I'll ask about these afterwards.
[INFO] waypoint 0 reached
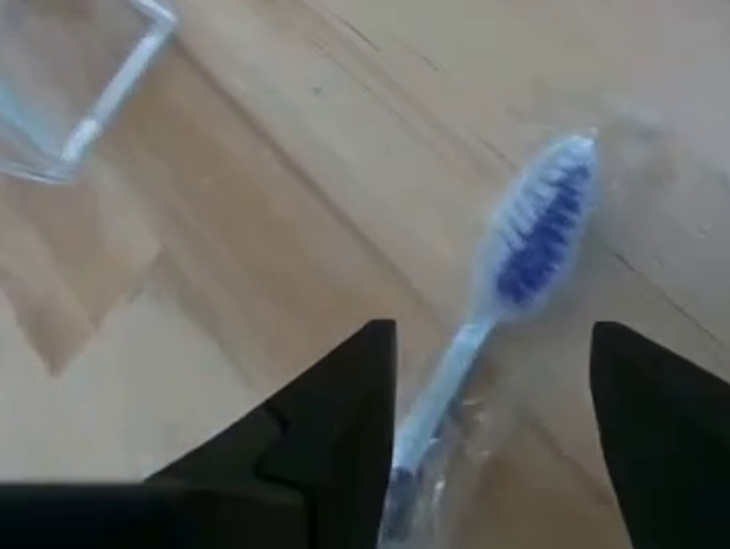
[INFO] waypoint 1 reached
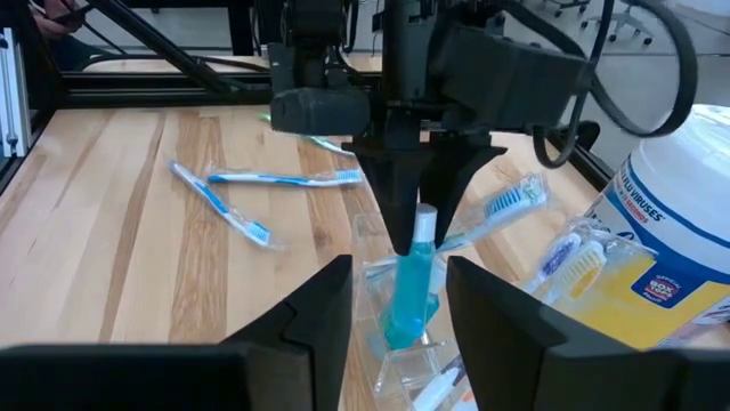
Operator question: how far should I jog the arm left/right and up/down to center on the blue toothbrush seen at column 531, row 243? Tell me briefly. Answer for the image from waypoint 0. You'd go 0.7 centimetres to the right and 1.2 centimetres up.
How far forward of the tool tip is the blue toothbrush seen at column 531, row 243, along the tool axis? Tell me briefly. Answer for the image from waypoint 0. Approximately 1.5 centimetres.
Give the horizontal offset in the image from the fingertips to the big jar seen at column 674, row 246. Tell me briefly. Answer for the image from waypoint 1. 16.6 centimetres to the right.
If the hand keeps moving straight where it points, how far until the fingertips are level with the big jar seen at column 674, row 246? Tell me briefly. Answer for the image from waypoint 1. Looks like 9.4 centimetres.
